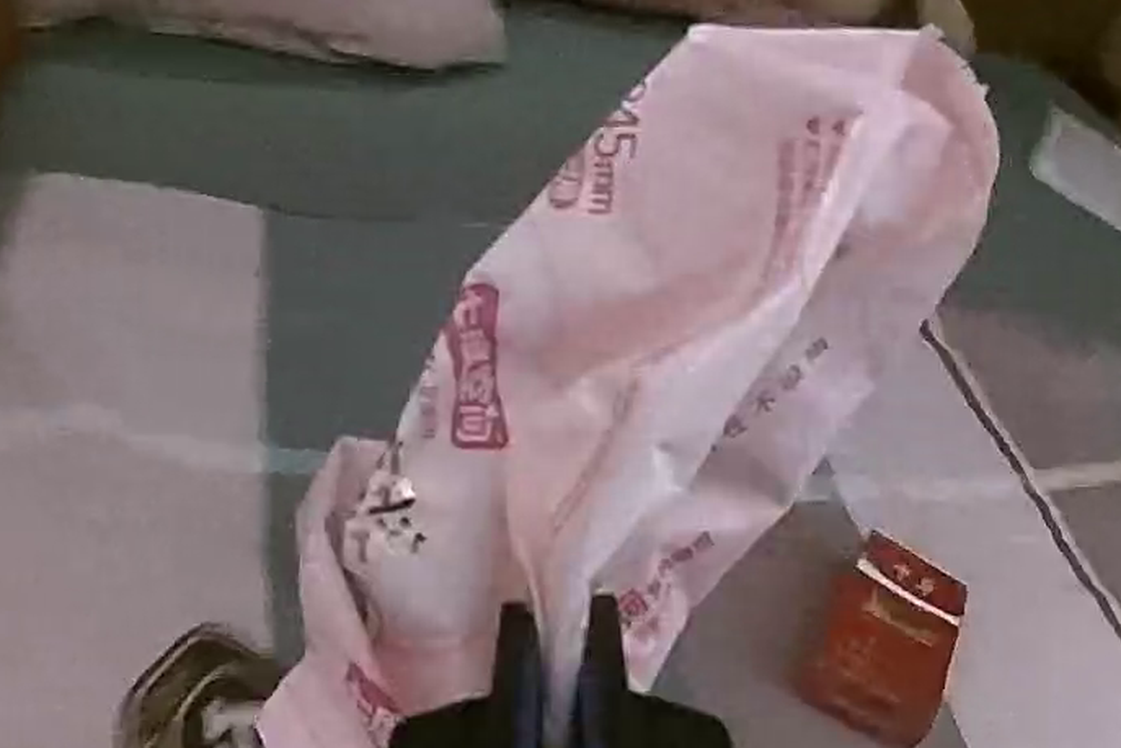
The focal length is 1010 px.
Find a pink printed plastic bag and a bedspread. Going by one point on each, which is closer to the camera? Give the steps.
Pink printed plastic bag: at (692, 343), depth ≈ 12.1 cm
Bedspread: at (70, 378), depth ≈ 38.4 cm
Compare the depths: 12.1 < 38.4
Closer: pink printed plastic bag
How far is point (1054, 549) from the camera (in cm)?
50.3
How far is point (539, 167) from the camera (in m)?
0.656
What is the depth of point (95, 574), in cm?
32.0
